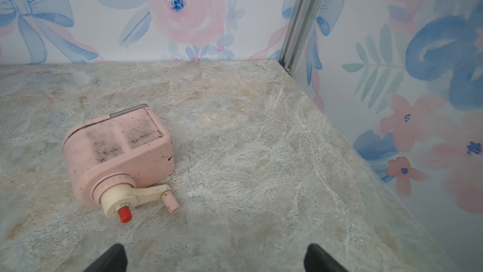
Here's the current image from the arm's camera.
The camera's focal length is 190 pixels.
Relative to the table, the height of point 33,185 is 0.0 cm.
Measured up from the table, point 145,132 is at 5.8 cm.
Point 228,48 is 1.8 cm above the table.
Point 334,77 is 3.1 cm above the table.
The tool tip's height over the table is 8.5 cm.
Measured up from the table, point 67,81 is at 0.0 cm.
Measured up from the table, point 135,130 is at 5.9 cm.
